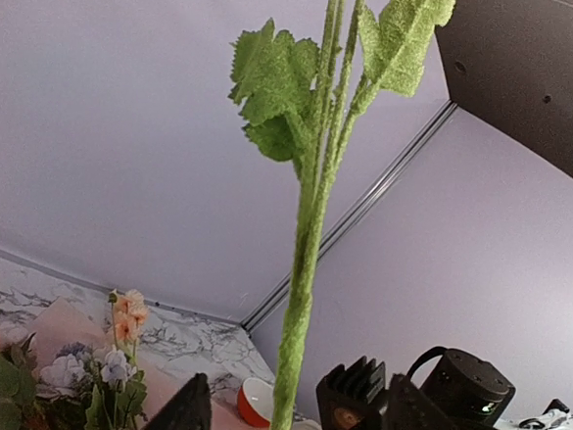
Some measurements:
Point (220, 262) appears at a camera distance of 767 mm.
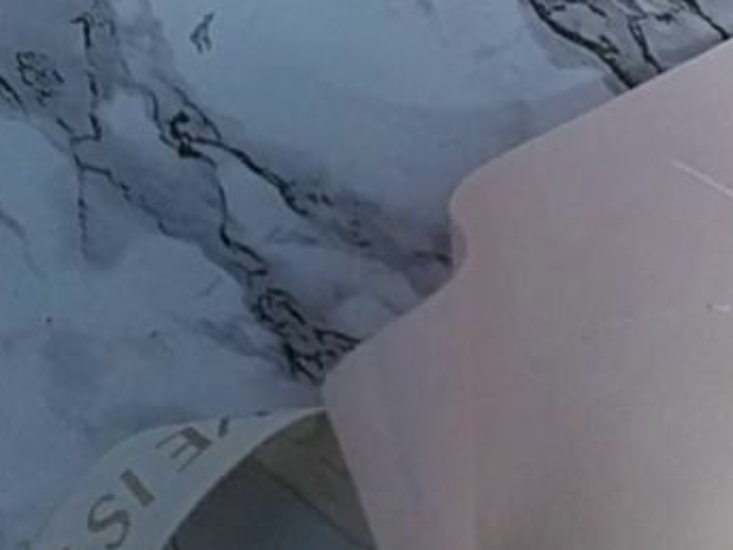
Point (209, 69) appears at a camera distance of 126 mm.
